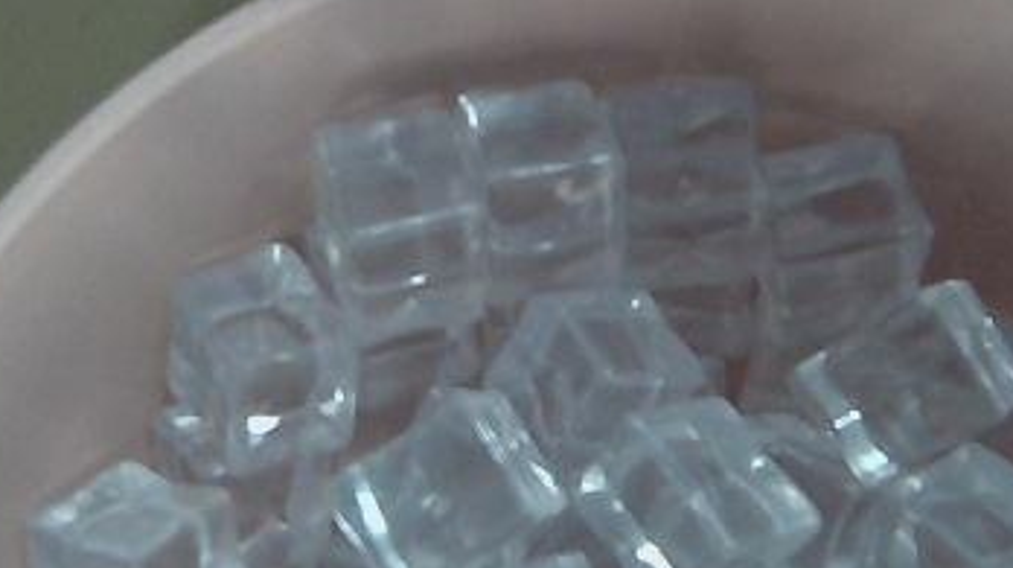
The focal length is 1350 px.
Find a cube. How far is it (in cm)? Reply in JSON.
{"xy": [260, 356], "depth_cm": 19.0}
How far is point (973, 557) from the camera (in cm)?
18.3
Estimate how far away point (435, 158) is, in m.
0.183
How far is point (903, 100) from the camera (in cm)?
18.1
